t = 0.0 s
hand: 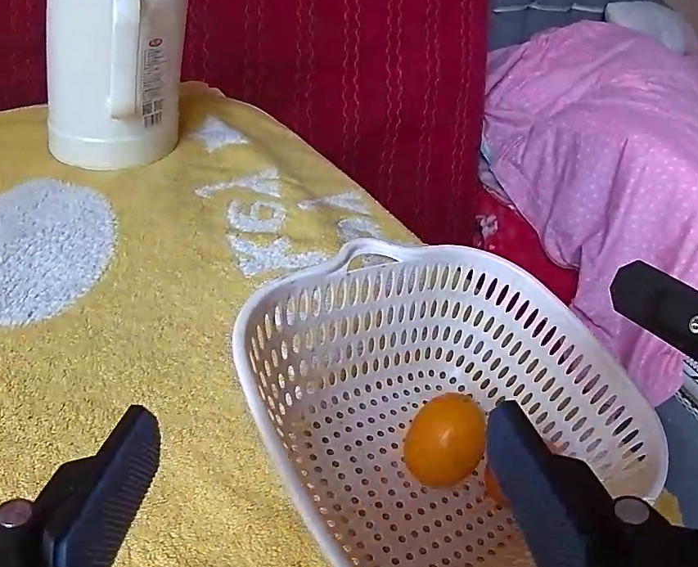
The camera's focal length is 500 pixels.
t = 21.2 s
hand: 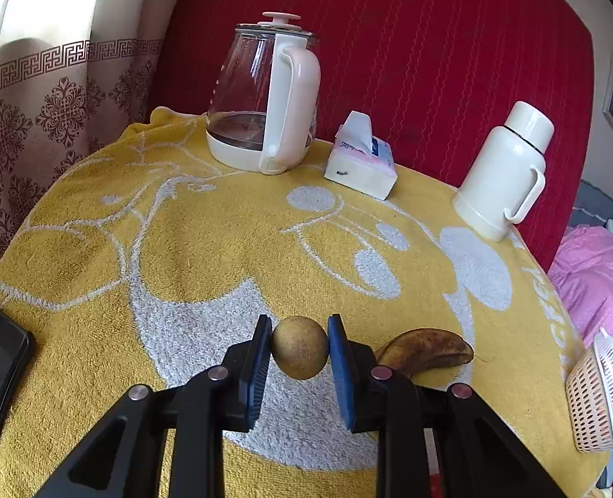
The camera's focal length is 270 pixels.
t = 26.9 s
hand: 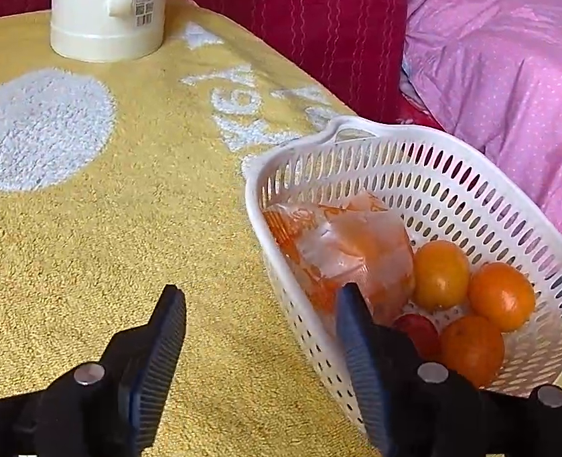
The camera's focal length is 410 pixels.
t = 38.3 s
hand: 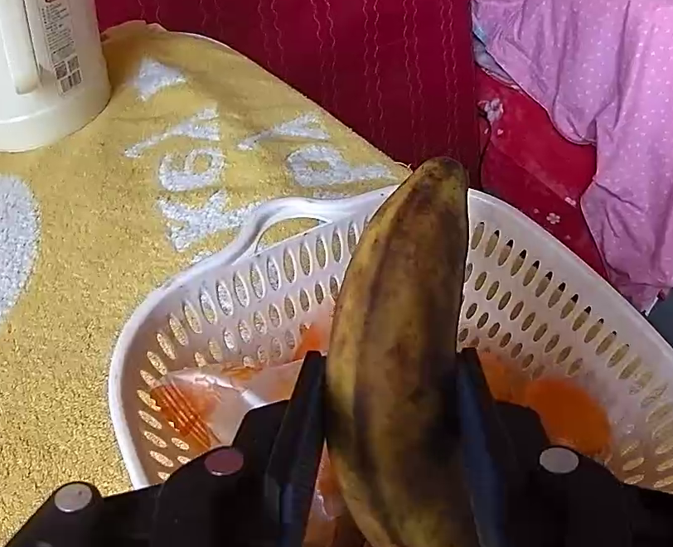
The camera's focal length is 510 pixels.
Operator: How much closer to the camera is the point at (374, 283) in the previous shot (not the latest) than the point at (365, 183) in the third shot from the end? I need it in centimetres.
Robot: 16.3 centimeters
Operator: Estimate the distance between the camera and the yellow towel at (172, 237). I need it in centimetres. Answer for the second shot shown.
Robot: 19.7 centimeters
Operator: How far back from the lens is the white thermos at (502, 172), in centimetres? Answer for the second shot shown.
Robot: 32.8 centimeters
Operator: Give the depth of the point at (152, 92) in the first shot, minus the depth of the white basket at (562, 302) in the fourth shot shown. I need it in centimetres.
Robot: 18.4 centimeters
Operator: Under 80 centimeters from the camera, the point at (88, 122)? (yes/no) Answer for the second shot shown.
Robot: yes
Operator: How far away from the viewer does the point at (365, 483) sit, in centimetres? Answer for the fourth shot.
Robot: 10.0 centimeters
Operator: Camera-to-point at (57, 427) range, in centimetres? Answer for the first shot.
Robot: 20.5 centimeters
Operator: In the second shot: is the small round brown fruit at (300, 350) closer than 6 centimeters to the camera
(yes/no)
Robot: no
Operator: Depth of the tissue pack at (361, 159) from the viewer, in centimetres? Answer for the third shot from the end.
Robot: 32.4 centimeters
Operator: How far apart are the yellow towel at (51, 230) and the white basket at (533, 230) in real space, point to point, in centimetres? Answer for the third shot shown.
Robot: 27.9 centimeters
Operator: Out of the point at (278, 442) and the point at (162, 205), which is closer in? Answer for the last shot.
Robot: the point at (278, 442)
